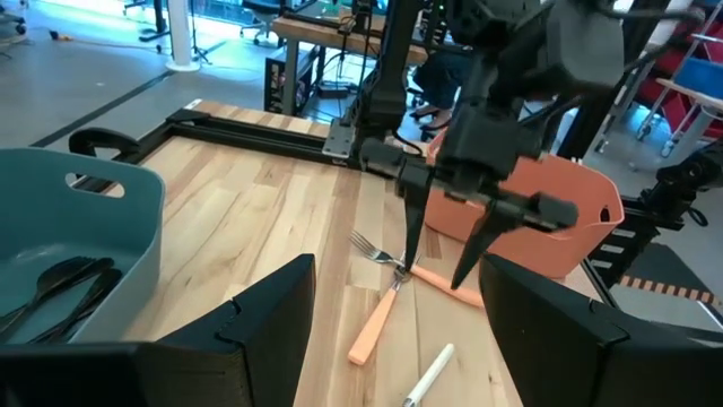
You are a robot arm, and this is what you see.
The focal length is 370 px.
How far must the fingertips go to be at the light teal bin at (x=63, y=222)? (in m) 0.437 m
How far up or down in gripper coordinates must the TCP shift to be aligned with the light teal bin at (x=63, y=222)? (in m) 0.093 m down
